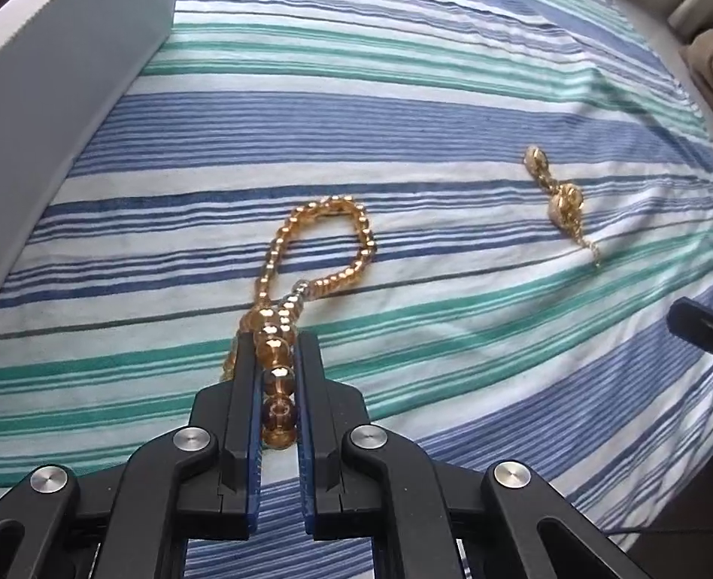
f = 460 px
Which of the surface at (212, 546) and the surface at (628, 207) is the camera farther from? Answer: The surface at (628, 207).
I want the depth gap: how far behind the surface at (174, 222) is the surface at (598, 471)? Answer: Approximately 0.046 m.
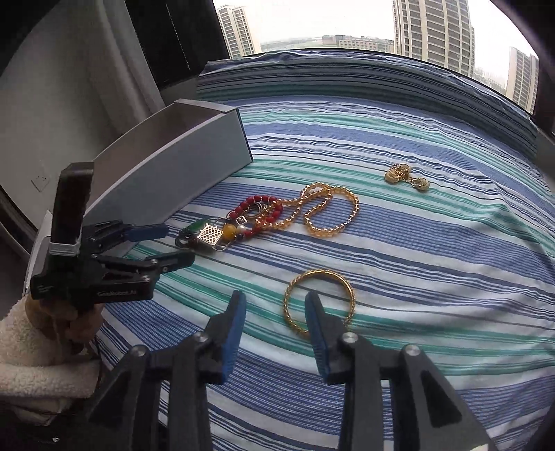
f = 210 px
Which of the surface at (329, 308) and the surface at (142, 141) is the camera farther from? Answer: The surface at (142, 141).
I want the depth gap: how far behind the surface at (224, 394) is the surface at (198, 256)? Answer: Approximately 0.097 m.
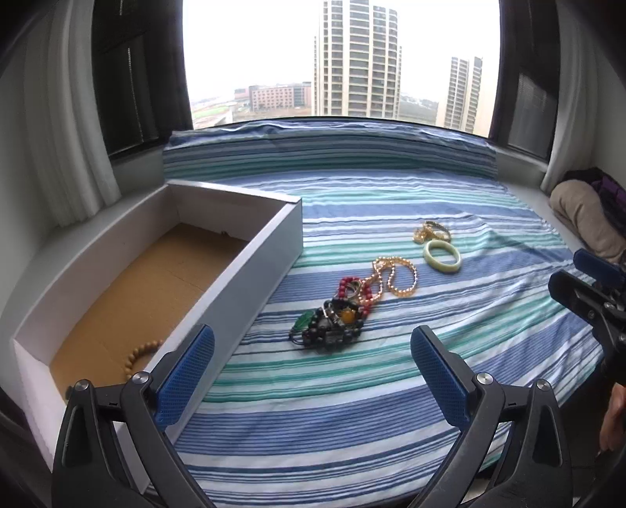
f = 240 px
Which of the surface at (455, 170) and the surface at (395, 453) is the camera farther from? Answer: The surface at (455, 170).
